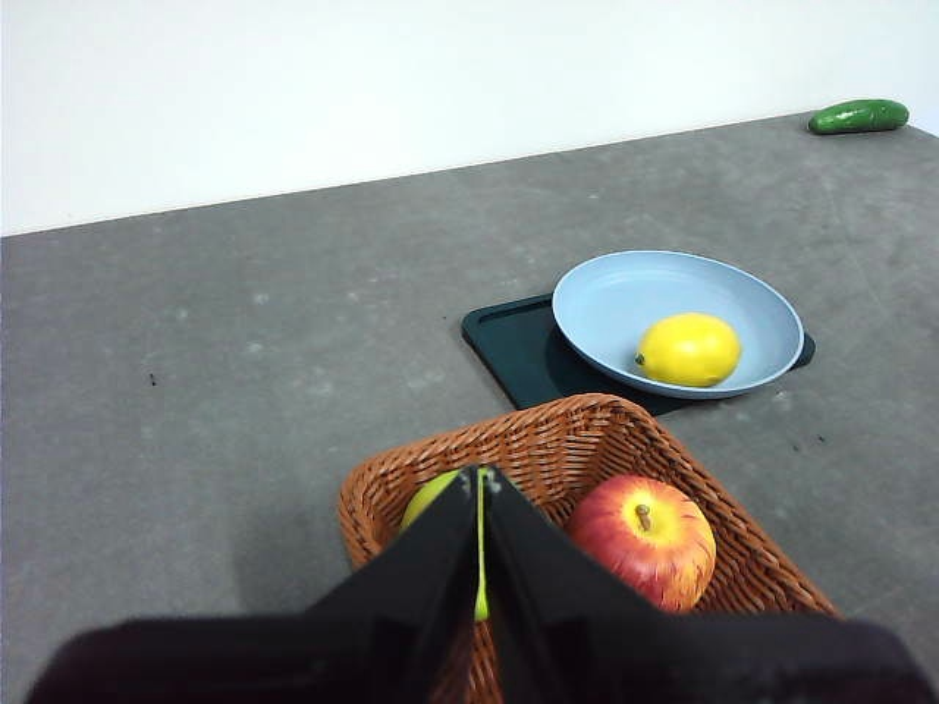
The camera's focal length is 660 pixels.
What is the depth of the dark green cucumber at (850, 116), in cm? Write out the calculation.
Actual size: about 15.3 cm
Edge pixels: (808, 119), (908, 113)
Size in the image = sqrt((908 - 808)^2 + (119 - 113)^2) = 100 px
Distance = focal length * actual size / size in the image = 660 * 15.3 / 100 = 101.0 cm
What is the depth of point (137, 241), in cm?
67.0
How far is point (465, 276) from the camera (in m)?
0.644
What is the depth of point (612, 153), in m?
0.885
